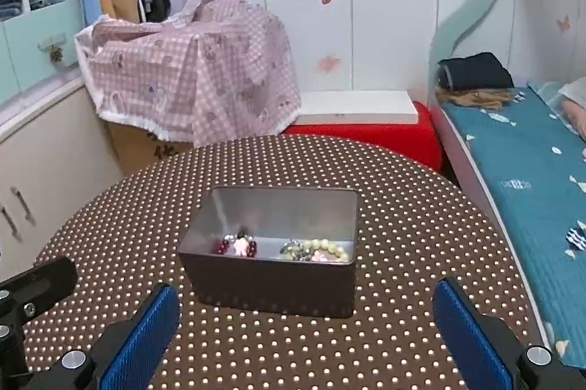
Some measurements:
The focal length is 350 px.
More than 25 cm wide: is that true of the metal tin? True or false? False
